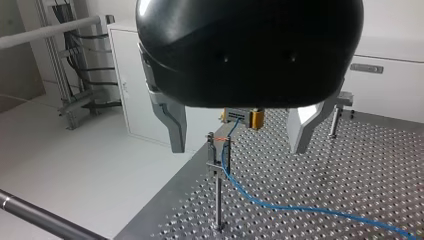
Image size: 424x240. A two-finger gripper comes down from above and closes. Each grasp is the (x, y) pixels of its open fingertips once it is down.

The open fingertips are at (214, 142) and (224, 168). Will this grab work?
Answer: Yes

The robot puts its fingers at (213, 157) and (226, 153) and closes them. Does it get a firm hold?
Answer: No

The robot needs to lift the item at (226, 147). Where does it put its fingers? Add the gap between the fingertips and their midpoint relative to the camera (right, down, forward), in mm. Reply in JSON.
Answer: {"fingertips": [[199, 151], [240, 157]], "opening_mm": 57, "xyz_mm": [7, 37, 409]}

